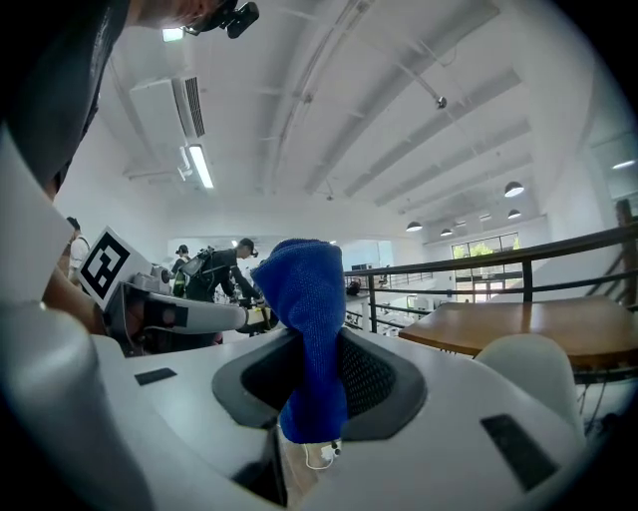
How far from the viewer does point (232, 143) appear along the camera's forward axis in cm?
221.7

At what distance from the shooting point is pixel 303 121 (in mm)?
2002

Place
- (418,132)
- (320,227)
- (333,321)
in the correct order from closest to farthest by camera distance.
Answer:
(333,321) < (418,132) < (320,227)

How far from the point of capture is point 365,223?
216.84 inches

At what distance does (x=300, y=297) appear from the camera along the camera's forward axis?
0.089 metres

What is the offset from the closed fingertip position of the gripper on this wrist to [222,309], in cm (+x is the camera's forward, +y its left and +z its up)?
(2.5, 8.9, -0.2)

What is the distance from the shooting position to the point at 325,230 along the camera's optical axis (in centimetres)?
488.9

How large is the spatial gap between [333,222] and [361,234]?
4.017 ft

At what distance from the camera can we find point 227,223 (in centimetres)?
368.7

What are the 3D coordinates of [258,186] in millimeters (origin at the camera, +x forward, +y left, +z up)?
(3723, 1629, 1850)

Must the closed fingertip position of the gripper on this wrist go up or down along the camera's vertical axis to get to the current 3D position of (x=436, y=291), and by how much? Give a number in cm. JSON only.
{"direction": "down", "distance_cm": 23.4}

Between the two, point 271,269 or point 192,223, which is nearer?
point 271,269

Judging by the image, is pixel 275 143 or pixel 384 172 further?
pixel 384 172

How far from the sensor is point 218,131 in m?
1.868

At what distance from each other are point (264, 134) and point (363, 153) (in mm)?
2272

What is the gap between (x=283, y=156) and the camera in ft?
8.607

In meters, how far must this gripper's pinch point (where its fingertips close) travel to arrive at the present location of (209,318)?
0.100

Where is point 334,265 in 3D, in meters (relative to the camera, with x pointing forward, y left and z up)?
(0.098, -0.010, -0.007)

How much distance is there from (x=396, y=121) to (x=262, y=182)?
3.374 m

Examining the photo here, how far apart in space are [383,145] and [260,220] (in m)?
3.686

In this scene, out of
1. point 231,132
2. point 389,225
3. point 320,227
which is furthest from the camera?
point 389,225

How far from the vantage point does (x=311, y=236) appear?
4.736 metres

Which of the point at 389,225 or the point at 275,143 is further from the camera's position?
the point at 389,225

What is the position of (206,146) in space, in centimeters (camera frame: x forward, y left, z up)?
(207.5, 209.5, 202.7)

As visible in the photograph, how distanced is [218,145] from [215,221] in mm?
2008

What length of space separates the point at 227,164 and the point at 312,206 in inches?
105.19

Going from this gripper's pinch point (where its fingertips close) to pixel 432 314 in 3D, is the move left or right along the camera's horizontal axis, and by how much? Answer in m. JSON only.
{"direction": "right", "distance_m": 0.625}
